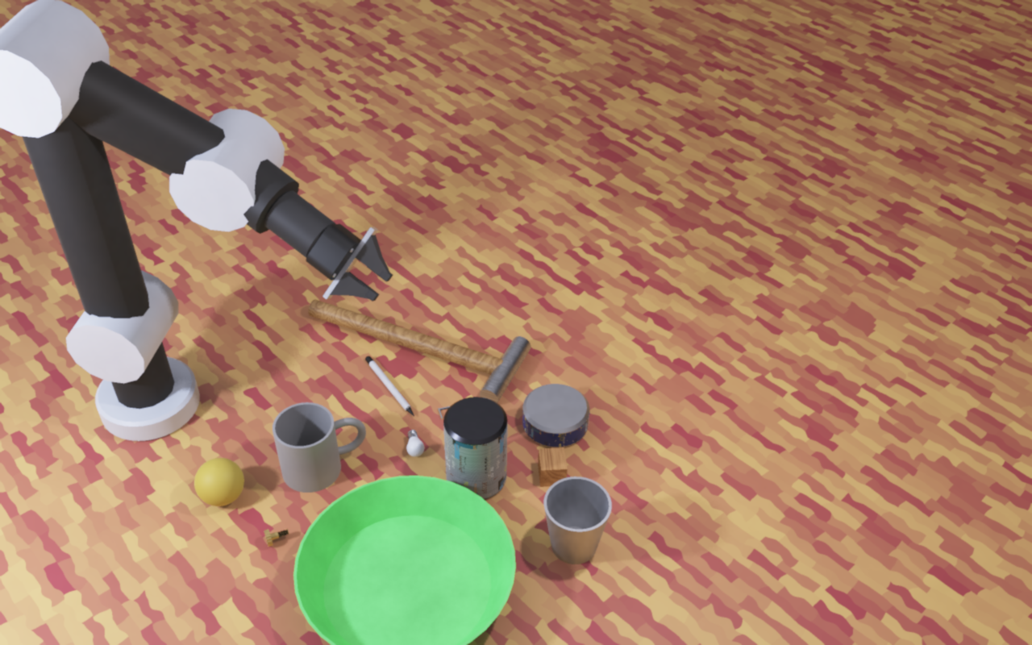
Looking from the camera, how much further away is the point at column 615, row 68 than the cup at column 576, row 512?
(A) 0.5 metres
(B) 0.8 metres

(B)

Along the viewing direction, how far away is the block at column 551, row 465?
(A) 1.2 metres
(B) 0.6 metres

(A)

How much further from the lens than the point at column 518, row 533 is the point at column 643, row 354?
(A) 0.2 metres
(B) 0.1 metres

(A)

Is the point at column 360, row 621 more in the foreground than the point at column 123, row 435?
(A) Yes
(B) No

(A)

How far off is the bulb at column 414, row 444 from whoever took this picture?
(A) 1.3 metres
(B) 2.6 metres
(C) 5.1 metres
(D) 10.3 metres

(A)

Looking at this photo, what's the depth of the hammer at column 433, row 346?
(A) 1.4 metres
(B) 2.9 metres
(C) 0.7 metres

(A)

